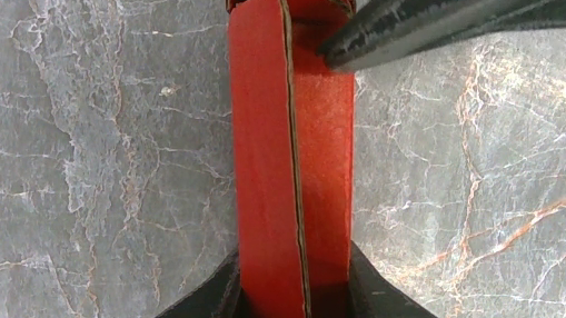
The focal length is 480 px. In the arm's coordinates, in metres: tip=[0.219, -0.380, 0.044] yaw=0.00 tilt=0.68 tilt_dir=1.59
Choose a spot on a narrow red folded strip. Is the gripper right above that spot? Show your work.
Narrow red folded strip: pixel (264, 143)
Where the gripper would land: (296, 249)
Error right in the image: about -0.004 m
Error up in the image: about 0.039 m
Image right, in the arm's axes = (cos(yaw), sin(yaw)) = (cos(0.00), sin(0.00)) = (1.000, 0.000)
Image up, in the arm's axes = (-sin(yaw), cos(yaw)) = (0.000, 1.000)
Move = error right * image right + error up * image up = -0.004 * (1.000, 0.000) + 0.039 * (0.000, 1.000) = (-0.004, 0.039) m
Goal = tip + move = (0.219, -0.380) + (-0.004, 0.039) = (0.215, -0.341) m
Distance to move = sqrt((-0.004)^2 + 0.039^2) = 0.039 m
Lined up (within 0.02 m)? 0.039 >= 0.02, so no
